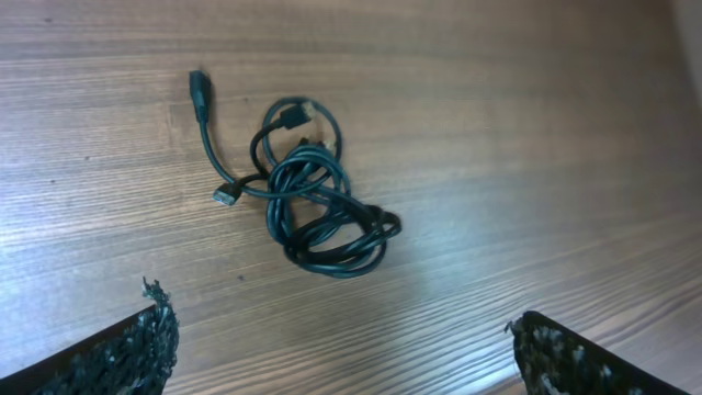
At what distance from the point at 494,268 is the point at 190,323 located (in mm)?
329

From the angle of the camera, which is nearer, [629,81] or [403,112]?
[403,112]

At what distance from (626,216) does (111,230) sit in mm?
672

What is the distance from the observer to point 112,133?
0.922 ft

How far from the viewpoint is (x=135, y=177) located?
28.3cm

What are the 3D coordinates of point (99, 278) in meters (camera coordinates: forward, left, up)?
(0.263, 0.189, -0.059)

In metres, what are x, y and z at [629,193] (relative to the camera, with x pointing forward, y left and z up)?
(0.557, -0.439, 0.008)

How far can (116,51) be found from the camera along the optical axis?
0.956 feet

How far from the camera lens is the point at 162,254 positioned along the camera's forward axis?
28.3 centimetres

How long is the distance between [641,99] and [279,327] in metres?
0.706

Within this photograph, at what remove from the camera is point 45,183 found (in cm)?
25.8

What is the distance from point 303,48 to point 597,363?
14.23 inches

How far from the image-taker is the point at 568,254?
1.573ft

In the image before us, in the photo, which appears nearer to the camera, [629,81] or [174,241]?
[174,241]

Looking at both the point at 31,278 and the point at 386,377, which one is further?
the point at 386,377

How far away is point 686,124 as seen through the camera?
0.668m

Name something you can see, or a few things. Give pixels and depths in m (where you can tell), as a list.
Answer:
- smaller plug (225, 195): 0.307 m
- cables (313, 203)
- dark plug (199, 90): 0.301 m

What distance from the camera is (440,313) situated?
1.249 feet
